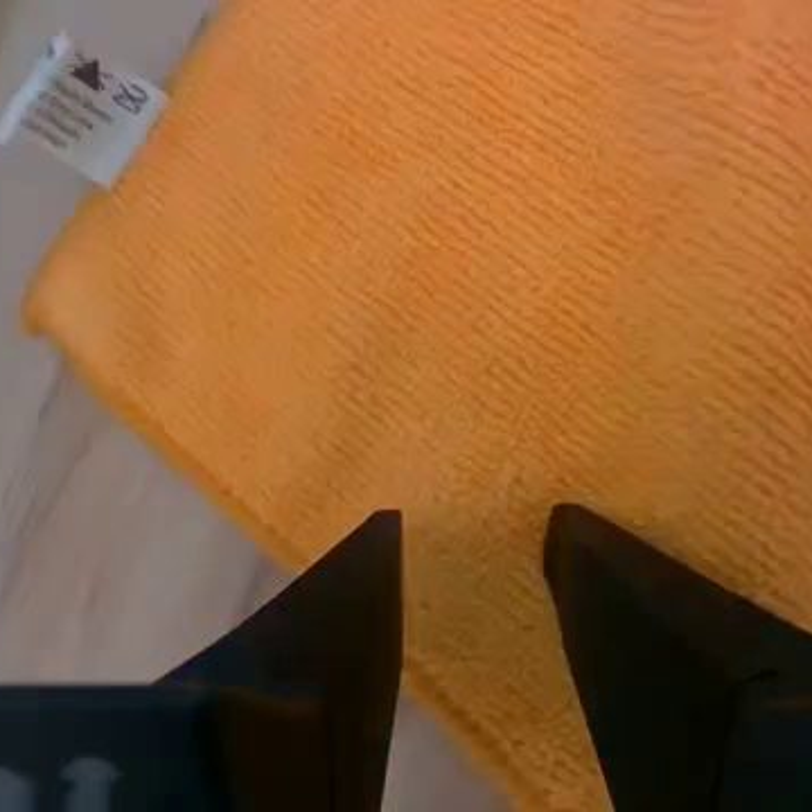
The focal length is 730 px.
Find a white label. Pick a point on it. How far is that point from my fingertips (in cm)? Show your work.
Where the fingertips would meet: at (473, 542), depth ~ 11.0 cm
White label: at (84, 111), depth ~ 13.1 cm
Forward = object depth - fingertip depth = 13.1 - 11.0 = 2.1 cm
Right of the fingertips ~ -6.8 cm
Down from the fingertips ~ -7.4 cm
Straight-line distance = sqrt(forward**2 + right**2 + down**2) = sqrt(2.1**2 + (-6.8)**2 + (-7.4)**2) = 10.3 cm
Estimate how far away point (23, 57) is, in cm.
14.1
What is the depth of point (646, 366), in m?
0.104
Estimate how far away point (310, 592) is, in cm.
7.7
